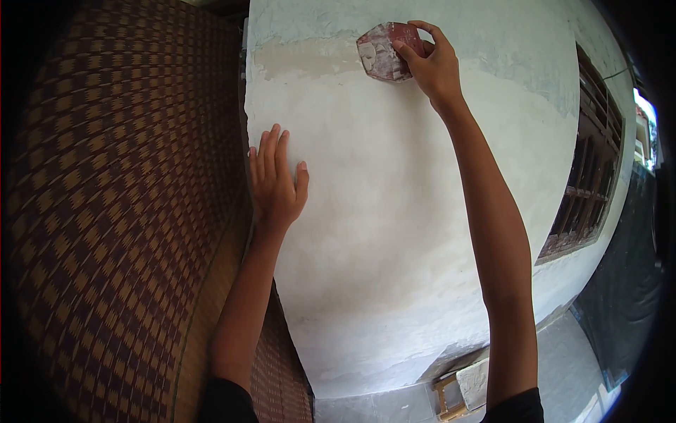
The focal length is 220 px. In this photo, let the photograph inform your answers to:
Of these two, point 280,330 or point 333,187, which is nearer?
point 333,187

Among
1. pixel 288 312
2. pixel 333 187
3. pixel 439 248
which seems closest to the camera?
pixel 333 187

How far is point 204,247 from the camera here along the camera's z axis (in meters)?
0.321

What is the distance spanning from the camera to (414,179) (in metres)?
0.379

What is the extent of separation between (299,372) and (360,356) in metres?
0.463

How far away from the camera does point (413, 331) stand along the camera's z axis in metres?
0.675

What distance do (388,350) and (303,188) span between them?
75.2cm

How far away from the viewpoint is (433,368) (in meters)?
1.011

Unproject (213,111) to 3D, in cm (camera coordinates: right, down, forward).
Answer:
(-24.4, -20.7, 33.8)

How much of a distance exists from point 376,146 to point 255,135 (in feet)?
0.659

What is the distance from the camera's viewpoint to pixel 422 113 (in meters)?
0.315

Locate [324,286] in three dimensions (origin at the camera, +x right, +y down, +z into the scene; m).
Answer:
(-0.032, 0.167, 0.502)

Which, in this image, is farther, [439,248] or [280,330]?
[280,330]

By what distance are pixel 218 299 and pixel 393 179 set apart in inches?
15.71

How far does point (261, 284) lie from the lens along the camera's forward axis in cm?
33.0

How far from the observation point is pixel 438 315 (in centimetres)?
64.3

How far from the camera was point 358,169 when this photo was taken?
36.2cm

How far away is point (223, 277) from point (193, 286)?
0.116 meters

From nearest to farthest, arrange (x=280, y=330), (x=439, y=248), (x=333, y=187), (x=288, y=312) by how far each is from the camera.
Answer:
(x=333, y=187) < (x=439, y=248) < (x=288, y=312) < (x=280, y=330)

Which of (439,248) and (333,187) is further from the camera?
(439,248)

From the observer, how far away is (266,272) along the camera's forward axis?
0.338 m

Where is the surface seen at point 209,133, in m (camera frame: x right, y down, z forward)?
(-0.244, -0.159, 0.338)

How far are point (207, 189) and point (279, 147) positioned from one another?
16.2cm
